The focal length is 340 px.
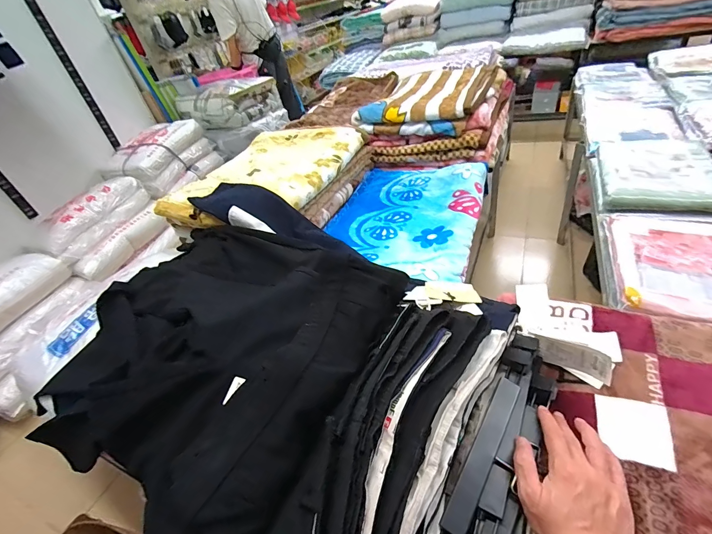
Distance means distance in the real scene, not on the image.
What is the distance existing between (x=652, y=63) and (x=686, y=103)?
68.5cm

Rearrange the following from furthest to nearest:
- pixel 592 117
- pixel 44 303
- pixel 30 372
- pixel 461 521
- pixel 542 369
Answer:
pixel 44 303 → pixel 592 117 → pixel 30 372 → pixel 542 369 → pixel 461 521

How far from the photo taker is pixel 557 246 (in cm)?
177.0

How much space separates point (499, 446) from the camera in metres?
0.435

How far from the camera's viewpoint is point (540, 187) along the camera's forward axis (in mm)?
2202

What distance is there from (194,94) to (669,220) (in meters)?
2.578

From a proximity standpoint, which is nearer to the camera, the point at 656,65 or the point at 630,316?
the point at 630,316

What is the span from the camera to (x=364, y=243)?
1.044 meters

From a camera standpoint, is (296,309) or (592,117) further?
(592,117)

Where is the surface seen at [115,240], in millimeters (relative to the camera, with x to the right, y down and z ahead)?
(-1327, -144, 1854)

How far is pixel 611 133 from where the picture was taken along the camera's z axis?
1.407 meters

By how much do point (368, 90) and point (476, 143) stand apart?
0.972 m

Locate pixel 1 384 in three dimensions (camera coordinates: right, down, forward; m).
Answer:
(-1.604, 0.530, 1.528)

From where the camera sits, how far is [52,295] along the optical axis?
5.527 feet

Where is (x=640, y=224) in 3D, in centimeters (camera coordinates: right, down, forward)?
(73.0, -11.0, 87.9)

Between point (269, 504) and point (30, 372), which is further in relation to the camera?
point (30, 372)

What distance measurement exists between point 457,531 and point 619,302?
612 mm

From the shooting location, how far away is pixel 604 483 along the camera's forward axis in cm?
38.6

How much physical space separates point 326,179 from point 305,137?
1.220ft

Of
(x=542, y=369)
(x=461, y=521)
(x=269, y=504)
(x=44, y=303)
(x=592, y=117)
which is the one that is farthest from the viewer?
(x=44, y=303)

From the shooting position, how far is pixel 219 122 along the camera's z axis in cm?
222.4

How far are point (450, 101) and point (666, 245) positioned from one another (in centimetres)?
82.2

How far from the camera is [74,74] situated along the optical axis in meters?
2.052
